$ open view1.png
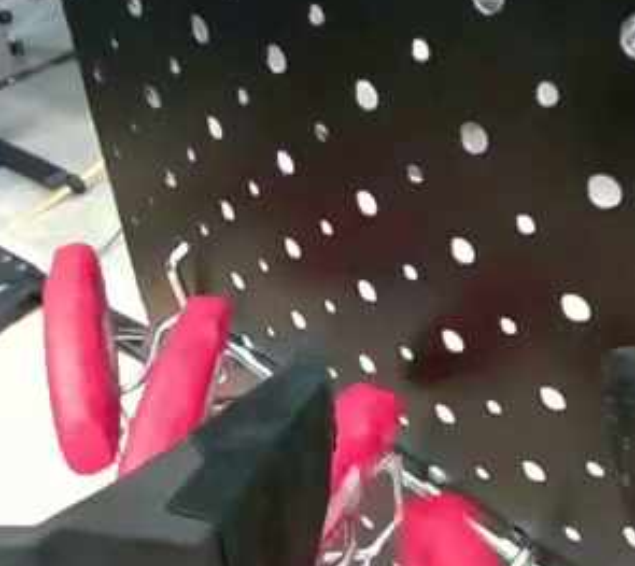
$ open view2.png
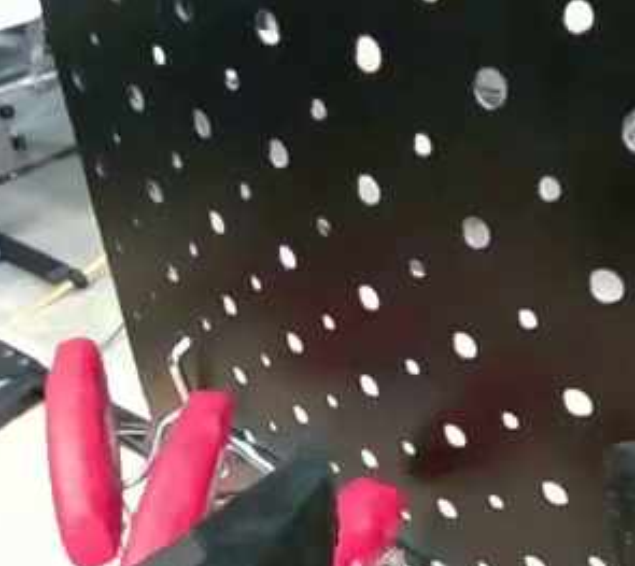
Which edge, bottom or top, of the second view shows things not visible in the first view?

top

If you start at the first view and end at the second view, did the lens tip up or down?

up

